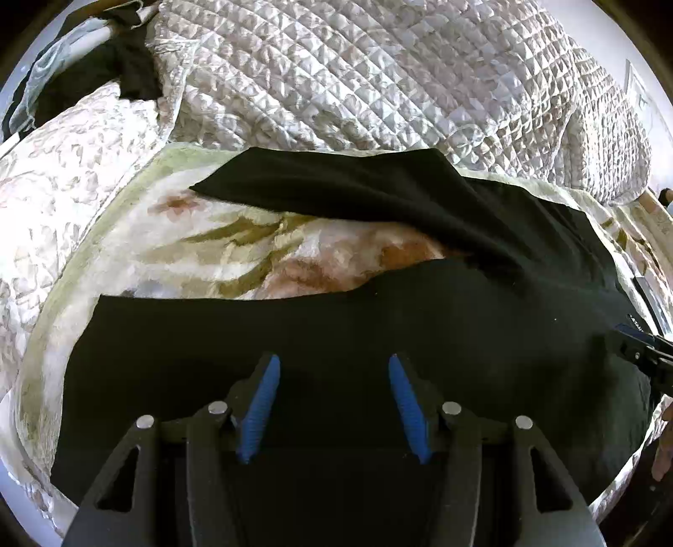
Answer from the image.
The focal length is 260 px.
Q: Does the quilted cover located at (358, 75) appear closer to the camera than the floral blanket located at (236, 248) in this picture? True or false?
A: False.
Q: As seen in the photo, which lies farther from the camera: pixel (341, 100) or pixel (379, 447)?
A: pixel (341, 100)
Q: Give an estimate of the distance between pixel (217, 319) and the floral blanket located at (236, 248). Measure in centimeters. Just the number.
A: 8.1
